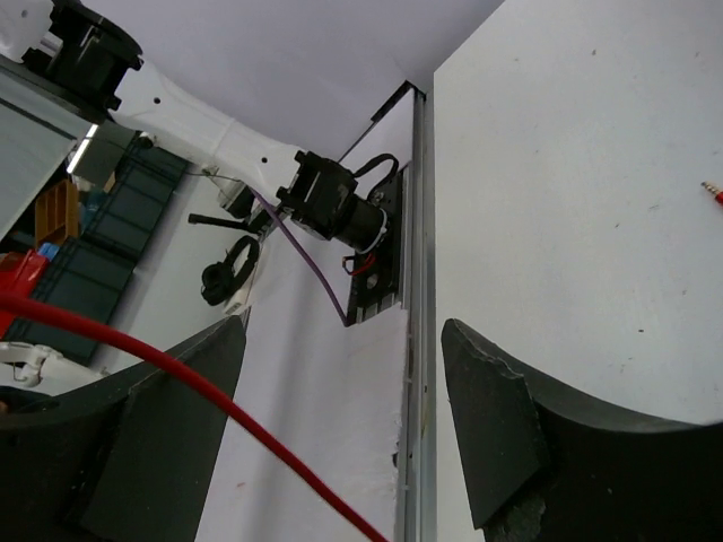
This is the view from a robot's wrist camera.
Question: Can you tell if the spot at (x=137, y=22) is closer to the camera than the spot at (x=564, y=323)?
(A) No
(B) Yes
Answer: A

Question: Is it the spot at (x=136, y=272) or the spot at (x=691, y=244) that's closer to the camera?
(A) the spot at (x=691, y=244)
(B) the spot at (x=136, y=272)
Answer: A

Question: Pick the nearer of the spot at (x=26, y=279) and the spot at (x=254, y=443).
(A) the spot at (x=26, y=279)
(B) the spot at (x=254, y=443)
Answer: B

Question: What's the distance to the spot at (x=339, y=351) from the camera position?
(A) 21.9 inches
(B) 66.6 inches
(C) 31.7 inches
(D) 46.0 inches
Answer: A

